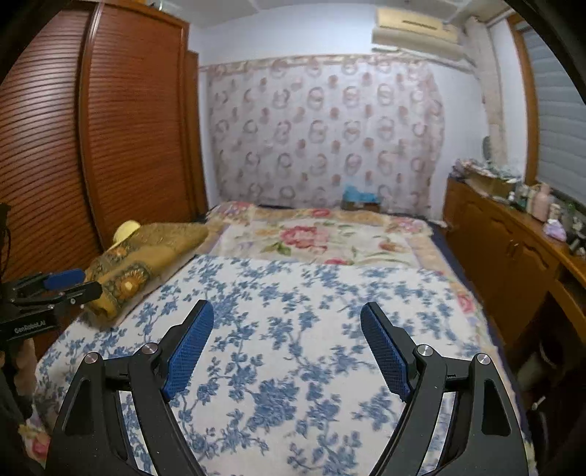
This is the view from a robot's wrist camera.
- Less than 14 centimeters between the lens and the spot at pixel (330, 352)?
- No.
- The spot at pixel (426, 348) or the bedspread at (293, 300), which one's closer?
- The spot at pixel (426, 348).
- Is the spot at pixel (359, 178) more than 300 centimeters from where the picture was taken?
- No.
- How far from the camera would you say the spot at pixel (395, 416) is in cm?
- 16.4 centimeters.
